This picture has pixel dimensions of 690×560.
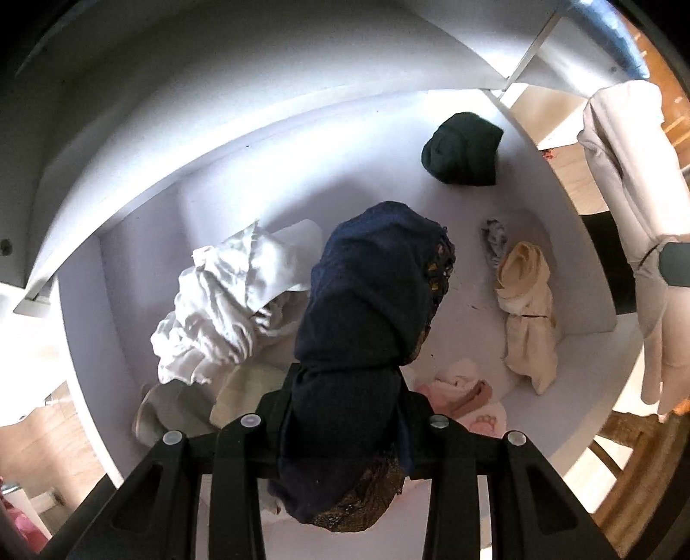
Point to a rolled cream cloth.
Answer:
[526, 310]

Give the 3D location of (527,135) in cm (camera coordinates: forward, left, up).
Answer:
(17.8, -18.2, 16.1)

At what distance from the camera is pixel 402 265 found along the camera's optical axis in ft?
0.319

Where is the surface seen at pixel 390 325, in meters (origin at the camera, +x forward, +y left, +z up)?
(0.093, -0.017, -0.010)

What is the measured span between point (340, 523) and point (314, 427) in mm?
39

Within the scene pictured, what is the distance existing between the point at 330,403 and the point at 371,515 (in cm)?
5.0

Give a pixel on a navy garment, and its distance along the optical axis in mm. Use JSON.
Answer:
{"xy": [371, 302], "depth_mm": 91}

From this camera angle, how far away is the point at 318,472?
72mm

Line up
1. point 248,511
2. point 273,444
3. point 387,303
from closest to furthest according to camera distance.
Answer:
point 248,511
point 273,444
point 387,303

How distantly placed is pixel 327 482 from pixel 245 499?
3.4 centimetres

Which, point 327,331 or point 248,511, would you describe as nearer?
point 248,511

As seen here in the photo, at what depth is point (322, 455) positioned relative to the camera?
74 mm

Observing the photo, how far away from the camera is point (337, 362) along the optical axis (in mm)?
87

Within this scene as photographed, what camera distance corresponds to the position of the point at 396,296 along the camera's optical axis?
94mm

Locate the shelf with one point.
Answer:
(268, 190)

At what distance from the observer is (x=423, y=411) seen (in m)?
0.080

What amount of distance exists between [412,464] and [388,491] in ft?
0.107

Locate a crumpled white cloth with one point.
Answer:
[233, 302]

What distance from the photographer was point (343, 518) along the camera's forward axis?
0.221ft

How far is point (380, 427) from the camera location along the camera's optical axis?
3.09 inches
